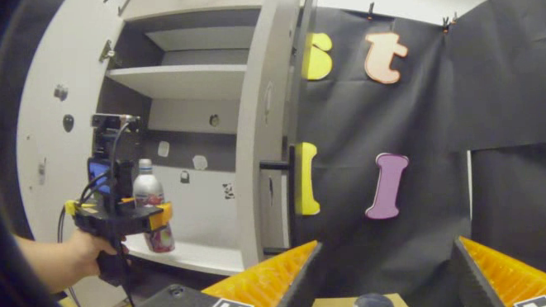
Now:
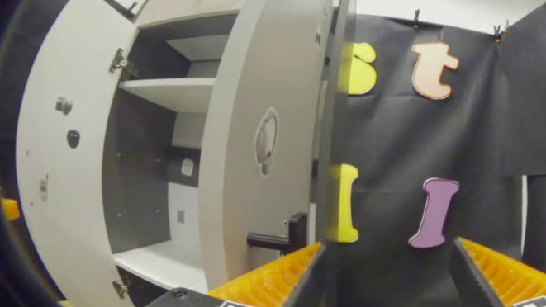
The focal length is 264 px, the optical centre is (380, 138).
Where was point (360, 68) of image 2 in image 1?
[318, 55]
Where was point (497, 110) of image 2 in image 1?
[442, 93]
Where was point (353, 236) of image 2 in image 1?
[315, 208]
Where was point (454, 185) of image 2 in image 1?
[404, 160]
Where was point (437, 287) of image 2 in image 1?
[396, 258]
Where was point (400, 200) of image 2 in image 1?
[355, 174]
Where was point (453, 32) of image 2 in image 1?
[404, 23]
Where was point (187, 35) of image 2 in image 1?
[167, 27]
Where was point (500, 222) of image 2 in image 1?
[448, 193]
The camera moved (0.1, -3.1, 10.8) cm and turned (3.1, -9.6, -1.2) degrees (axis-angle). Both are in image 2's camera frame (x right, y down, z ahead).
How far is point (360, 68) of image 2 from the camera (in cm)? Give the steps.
Same point in image 1: (318, 55)
Lens distortion: too large to triangulate
Depth by eye ≈ 95.6 cm
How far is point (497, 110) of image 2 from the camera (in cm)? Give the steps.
Same point in image 1: (442, 93)
Lens distortion: too large to triangulate
Depth by eye ≈ 97.6 cm
